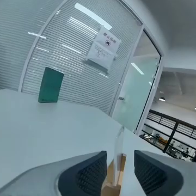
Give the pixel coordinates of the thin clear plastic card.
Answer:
(120, 144)

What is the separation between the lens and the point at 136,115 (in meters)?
1.773

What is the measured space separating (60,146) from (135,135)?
430 millimetres

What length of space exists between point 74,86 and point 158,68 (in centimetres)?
190.3

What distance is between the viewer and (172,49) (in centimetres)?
153.4

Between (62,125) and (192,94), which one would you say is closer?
(62,125)

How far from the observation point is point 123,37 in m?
1.066

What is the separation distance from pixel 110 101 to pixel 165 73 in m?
4.280

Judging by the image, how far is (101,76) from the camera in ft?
3.484

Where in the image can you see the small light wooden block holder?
(111, 188)

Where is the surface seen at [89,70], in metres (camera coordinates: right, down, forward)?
(-0.105, -0.327, 0.983)

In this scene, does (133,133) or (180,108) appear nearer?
(133,133)

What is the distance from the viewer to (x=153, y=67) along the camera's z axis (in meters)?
1.682

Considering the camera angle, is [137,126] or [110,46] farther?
[137,126]

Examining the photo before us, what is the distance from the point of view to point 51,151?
0.682 feet

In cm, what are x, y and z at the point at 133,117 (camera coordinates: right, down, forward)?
(85.3, 47.8, 181.8)

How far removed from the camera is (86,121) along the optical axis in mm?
512

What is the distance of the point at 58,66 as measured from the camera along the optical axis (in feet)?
2.768

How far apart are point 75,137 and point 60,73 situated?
0.568m
